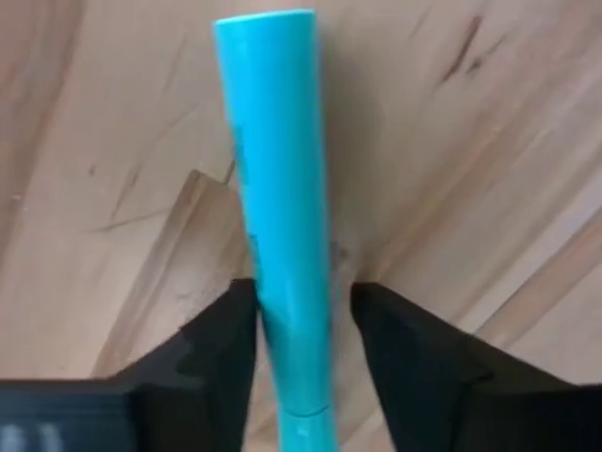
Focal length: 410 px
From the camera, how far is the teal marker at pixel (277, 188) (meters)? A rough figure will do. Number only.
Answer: 0.07
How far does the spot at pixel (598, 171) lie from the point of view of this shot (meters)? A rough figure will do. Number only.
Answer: 0.08
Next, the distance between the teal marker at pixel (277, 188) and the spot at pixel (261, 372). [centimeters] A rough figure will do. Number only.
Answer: 6
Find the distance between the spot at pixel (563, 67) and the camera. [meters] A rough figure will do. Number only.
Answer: 0.07
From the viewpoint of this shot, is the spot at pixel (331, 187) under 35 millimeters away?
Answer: no
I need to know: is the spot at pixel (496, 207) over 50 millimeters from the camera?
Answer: yes
